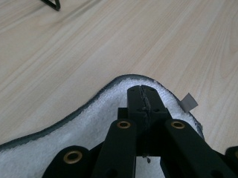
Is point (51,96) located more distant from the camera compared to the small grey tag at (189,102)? yes
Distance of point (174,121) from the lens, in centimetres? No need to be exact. Looks like 7 centimetres.
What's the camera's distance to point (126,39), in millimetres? Roughly 170 millimetres from the viewpoint.
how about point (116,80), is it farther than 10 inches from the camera no
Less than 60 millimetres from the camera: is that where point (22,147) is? no
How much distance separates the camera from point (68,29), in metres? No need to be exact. About 0.16 metres.
